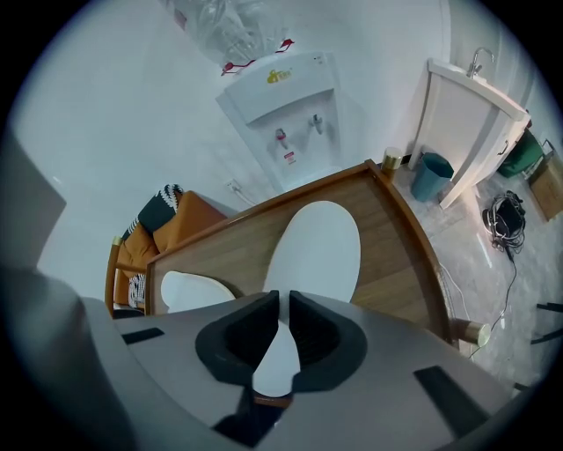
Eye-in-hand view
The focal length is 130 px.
<question>How far is the spot at pixel (327, 161) from where the picture was taken? Roughly is fine. Answer in a sentence.</question>
<answer>Measured from the camera, the spot at pixel (327, 161) is 45 centimeters away.</answer>
<question>How much farther from the camera is the spot at pixel (202, 202) than the spot at pixel (361, 303)? Roughly is fine. Answer in a sentence.</question>
<answer>The distance from the camera to the spot at pixel (202, 202) exceeds that to the spot at pixel (361, 303) by 69 centimeters.</answer>
<question>Say how far the spot at pixel (327, 161) is from the spot at pixel (247, 105). Roughly is fine. Answer in a sentence.</question>
<answer>The vector from the spot at pixel (327, 161) to the spot at pixel (247, 105) has a length of 33 centimeters.</answer>
<question>From the spot at pixel (230, 202), how far is the spot at pixel (202, 202)? Roughly is fine. Answer in a sentence.</question>
<answer>The 3D distance between the spot at pixel (230, 202) and the spot at pixel (202, 202) comes to 19 centimeters.</answer>
<question>Camera-to-spot at pixel (163, 199) range? Roughly is fine. Answer in a sentence.</question>
<answer>Seen from the camera, the spot at pixel (163, 199) lies at a depth of 66 centimeters.</answer>
<question>How far back from the lens is the spot at pixel (230, 202)? Roughly is fine. Answer in a sentence.</question>
<answer>The picture puts the spot at pixel (230, 202) at a depth of 90 centimeters.</answer>
<question>Figure out whether the spot at pixel (247, 105) or the spot at pixel (176, 220) is nearer the camera. Answer in a sentence.</question>
<answer>Of the spot at pixel (247, 105) and the spot at pixel (176, 220), the one nearer the lens is the spot at pixel (247, 105).</answer>
<question>In three-dimensional space, how far apart are the spot at pixel (163, 199) and the spot at pixel (176, 220)? Roughly is fine. Answer in a sentence.</question>
<answer>The distance separating the spot at pixel (163, 199) and the spot at pixel (176, 220) is roughly 23 centimeters.</answer>
